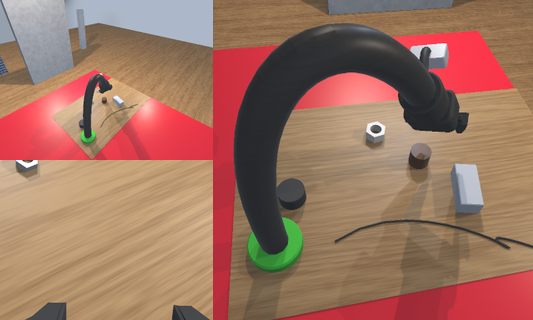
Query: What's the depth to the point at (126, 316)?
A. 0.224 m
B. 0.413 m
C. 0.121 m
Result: A
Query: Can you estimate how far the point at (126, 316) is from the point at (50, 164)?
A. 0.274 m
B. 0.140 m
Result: B
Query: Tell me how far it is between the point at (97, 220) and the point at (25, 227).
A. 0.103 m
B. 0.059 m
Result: B
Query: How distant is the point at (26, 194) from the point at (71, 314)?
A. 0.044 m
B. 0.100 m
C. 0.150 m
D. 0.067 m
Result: B
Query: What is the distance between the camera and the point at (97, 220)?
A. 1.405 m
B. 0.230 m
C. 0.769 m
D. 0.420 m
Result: B
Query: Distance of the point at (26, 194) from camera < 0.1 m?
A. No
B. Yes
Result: A
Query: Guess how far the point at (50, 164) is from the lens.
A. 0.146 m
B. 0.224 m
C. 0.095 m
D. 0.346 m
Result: B
